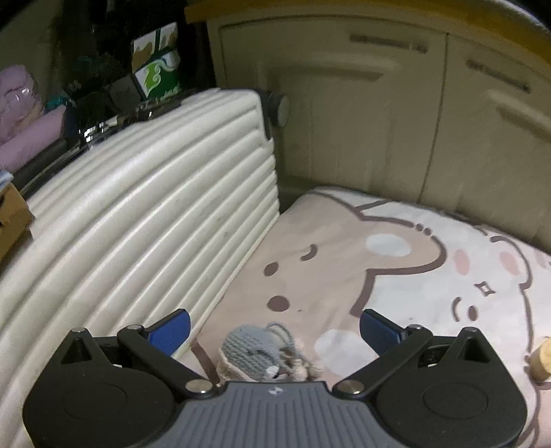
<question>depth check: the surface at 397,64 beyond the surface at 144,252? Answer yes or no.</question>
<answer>Yes.</answer>
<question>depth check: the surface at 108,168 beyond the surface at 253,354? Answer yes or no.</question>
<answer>No.</answer>
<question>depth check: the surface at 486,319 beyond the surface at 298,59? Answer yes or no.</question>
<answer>No.</answer>
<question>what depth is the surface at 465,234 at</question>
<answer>31.7 cm.</answer>
